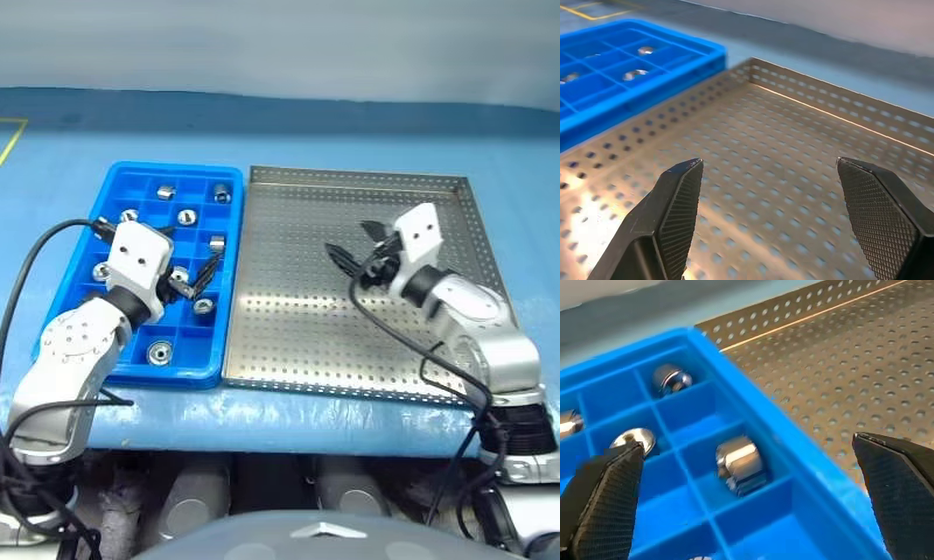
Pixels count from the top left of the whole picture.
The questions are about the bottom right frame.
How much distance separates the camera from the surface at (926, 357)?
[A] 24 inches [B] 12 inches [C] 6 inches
[B] 12 inches

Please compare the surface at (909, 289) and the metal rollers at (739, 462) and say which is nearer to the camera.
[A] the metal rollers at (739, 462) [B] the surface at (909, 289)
[A] the metal rollers at (739, 462)

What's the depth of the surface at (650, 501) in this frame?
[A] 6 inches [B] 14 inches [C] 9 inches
[C] 9 inches

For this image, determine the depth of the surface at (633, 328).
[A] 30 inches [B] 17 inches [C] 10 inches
[B] 17 inches

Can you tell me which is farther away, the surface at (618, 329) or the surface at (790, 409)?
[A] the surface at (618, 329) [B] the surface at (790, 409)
[A] the surface at (618, 329)

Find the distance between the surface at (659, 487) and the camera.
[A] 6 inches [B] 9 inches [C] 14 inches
[B] 9 inches

